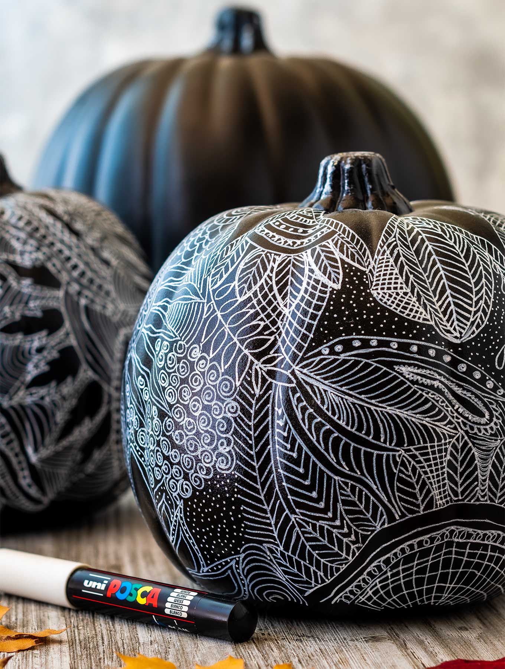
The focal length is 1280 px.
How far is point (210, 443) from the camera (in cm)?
50.1
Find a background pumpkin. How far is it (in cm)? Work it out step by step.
Position in the image: (228, 132)
Edge pixels: (45, 152), (412, 116)
Size in pixels = √((412 - 45)² + (152 - 116)²) = 369 px
Real size ≈ 23.1 cm
Depth = focal length × real size / size in pixels = 1280 × 23.1 / 369 = 80.1 cm
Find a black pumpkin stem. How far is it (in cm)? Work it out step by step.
Position in the image: (356, 184)
Edge pixels: (317, 180), (408, 200)
Size in pixels = √((408 - 317)² + (200 - 180)²) = 93 px
Real size ≈ 3.9 cm
Depth = focal length × real size / size in pixels = 1280 × 3.9 / 93 = 53.7 cm
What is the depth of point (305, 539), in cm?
49.4
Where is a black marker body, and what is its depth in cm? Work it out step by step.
Position in the image: (161, 604)
Edge pixels: (67, 584), (254, 625)
Size in pixels = √((254 - 67)² + (625 - 584)²) = 191 px
Real size ≈ 7.7 cm
Depth = focal length × real size / size in pixels = 1280 × 7.7 / 191 = 51.6 cm
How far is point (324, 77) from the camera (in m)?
0.822
